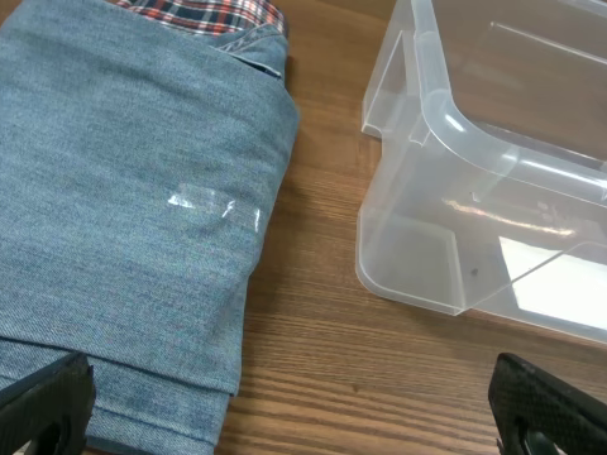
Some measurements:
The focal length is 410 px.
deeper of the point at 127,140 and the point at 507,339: The point at 507,339.
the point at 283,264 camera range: 26.6 cm.
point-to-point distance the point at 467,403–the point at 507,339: 6.2 cm.
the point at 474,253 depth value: 22.4 cm.
